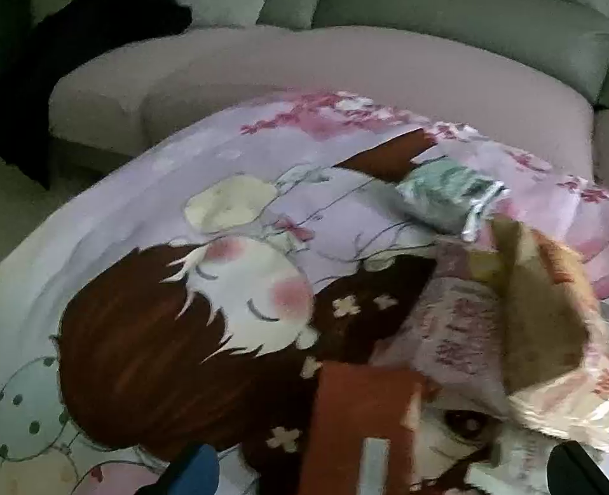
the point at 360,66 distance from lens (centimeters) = 58
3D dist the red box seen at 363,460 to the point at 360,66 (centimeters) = 59
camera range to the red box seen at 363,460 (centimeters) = 12
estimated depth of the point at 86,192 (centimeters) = 30
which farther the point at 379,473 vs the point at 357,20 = point at 357,20
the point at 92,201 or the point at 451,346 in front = point at 451,346
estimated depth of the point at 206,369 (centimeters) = 17
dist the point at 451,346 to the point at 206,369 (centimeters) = 11
